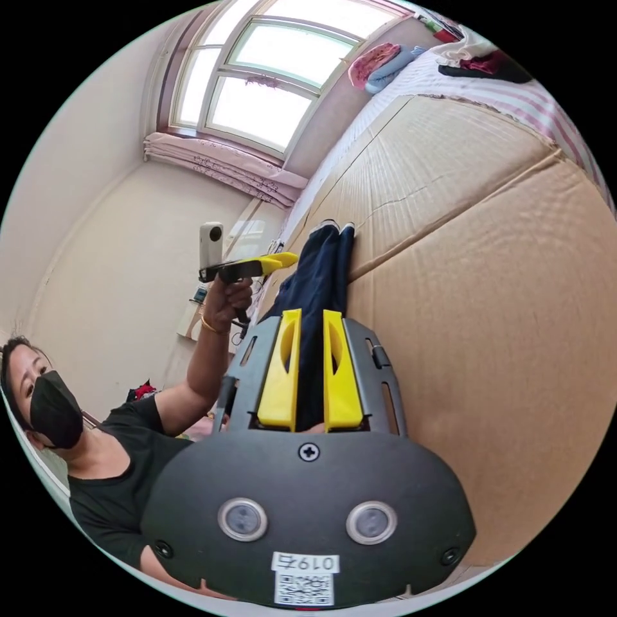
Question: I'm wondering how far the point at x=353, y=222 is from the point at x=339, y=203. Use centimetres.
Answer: 18.8 centimetres

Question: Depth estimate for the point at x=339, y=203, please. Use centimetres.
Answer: 45.6 centimetres

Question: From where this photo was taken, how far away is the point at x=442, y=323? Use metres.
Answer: 0.116 metres

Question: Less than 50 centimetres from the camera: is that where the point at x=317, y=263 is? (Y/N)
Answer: Y

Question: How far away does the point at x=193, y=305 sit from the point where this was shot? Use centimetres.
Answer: 167.7 centimetres

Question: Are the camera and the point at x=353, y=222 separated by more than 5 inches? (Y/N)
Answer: Y

